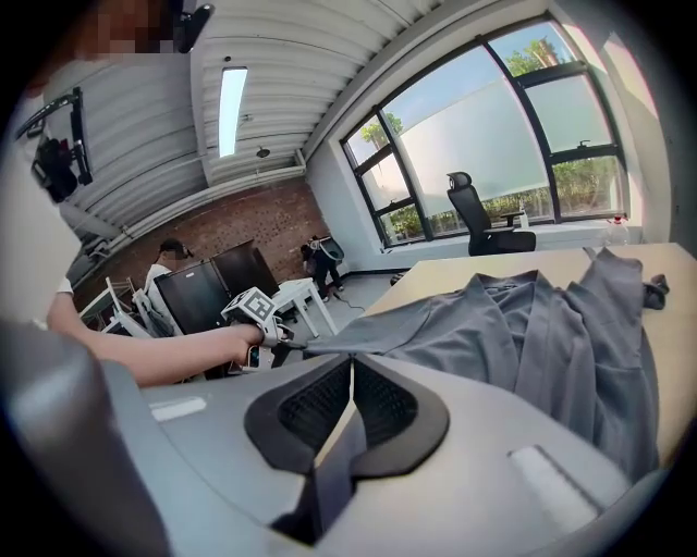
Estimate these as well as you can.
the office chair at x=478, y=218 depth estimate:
1.19 metres
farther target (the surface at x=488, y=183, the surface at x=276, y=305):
The surface at x=488, y=183
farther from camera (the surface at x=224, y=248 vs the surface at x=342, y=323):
The surface at x=224, y=248
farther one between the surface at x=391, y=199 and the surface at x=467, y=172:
The surface at x=391, y=199
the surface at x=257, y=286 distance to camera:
1.10 metres
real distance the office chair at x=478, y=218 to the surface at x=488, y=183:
0.69 metres
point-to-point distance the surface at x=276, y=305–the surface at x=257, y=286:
0.95 metres
